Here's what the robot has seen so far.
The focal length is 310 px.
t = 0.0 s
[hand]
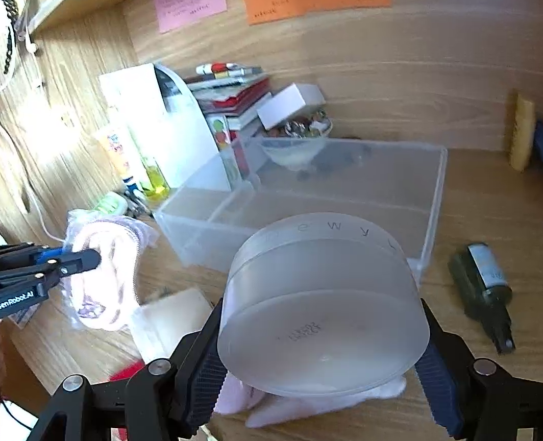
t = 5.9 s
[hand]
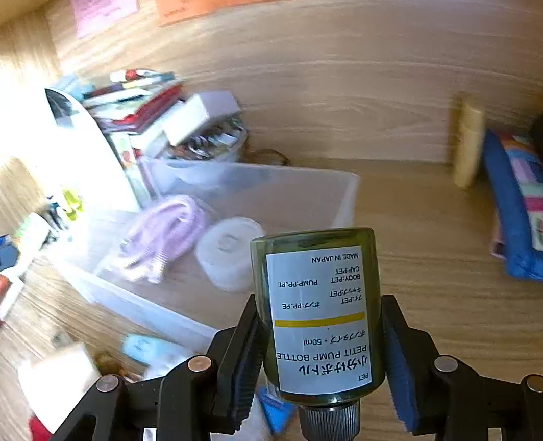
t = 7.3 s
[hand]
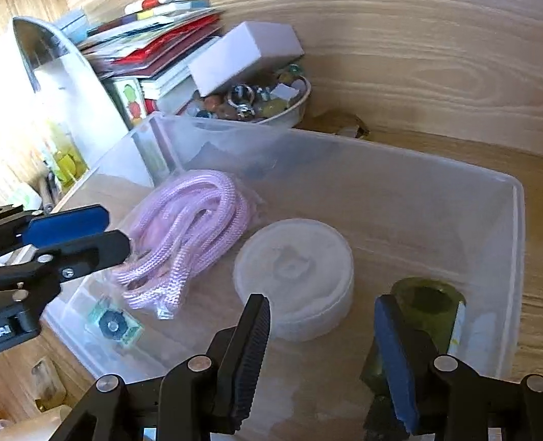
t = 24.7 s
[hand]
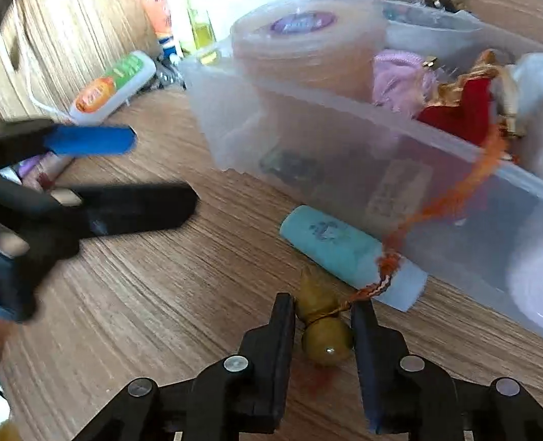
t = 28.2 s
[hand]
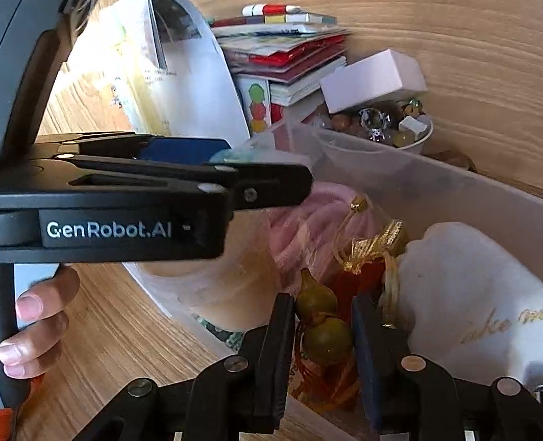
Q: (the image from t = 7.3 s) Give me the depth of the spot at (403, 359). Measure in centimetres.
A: around 7.3 centimetres
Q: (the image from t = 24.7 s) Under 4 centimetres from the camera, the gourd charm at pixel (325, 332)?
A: no
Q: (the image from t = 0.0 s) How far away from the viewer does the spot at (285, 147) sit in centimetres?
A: around 37.0 centimetres
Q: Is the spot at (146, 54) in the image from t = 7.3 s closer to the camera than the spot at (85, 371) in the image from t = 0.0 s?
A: yes
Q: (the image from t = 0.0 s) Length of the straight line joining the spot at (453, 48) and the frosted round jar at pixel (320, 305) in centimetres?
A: around 39.6 centimetres
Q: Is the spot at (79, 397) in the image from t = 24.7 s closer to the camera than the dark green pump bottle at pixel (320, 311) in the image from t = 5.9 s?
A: no
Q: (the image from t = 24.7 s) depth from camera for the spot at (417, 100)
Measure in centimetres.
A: around 16.9 centimetres
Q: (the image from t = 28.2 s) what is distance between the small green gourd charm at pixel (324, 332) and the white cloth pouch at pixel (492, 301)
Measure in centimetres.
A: around 5.9 centimetres
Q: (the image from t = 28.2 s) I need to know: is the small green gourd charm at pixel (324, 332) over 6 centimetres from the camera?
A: yes
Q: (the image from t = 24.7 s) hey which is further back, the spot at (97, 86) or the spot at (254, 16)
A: the spot at (97, 86)
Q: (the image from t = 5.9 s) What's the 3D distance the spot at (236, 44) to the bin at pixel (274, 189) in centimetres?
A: around 19.7 centimetres
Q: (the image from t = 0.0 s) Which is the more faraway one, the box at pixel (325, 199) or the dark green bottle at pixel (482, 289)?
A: the box
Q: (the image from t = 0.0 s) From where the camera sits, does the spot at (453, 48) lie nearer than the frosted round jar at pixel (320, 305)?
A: no
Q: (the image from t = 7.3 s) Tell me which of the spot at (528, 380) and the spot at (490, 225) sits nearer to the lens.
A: the spot at (528, 380)
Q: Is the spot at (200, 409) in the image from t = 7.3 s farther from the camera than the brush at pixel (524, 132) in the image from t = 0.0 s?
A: no
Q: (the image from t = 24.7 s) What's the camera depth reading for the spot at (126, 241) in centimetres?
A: around 18.1 centimetres
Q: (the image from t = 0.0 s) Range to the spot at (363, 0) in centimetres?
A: around 32.0 centimetres
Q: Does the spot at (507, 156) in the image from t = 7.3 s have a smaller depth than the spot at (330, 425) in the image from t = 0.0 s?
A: no
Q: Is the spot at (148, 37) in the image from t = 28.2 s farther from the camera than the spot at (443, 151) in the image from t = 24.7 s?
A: yes
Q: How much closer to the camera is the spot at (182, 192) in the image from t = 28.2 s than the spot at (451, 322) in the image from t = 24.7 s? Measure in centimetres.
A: 3.4 centimetres
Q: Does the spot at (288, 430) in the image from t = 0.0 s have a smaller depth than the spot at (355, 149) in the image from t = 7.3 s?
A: no
